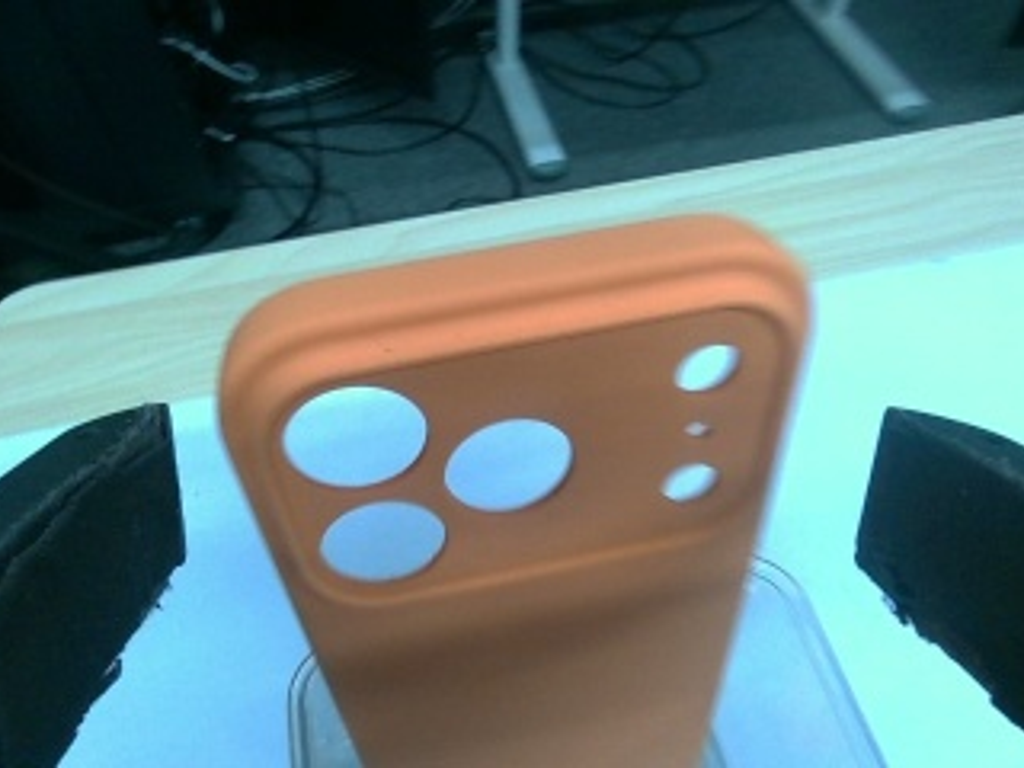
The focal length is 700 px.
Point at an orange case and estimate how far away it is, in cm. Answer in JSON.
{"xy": [526, 657], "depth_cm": 11.3}
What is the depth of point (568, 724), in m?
0.128
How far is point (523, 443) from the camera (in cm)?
23.9
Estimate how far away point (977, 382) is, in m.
0.242
